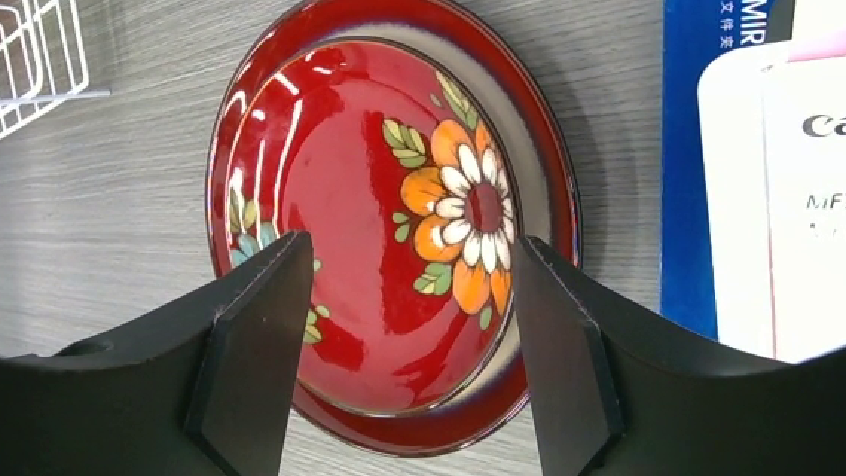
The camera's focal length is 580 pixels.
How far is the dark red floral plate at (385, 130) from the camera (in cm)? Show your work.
Physical size: about 19.4 cm
Opposite edges: (281, 18), (514, 414)
Size in the image = sqrt((514 - 281)^2 + (414 - 18)^2) = 459 px
Distance = focal length * physical size / size in the image = 580 * 19.4 / 459 = 24.5 cm
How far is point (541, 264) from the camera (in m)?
0.118
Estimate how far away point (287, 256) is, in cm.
12.4
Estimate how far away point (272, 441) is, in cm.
11.3
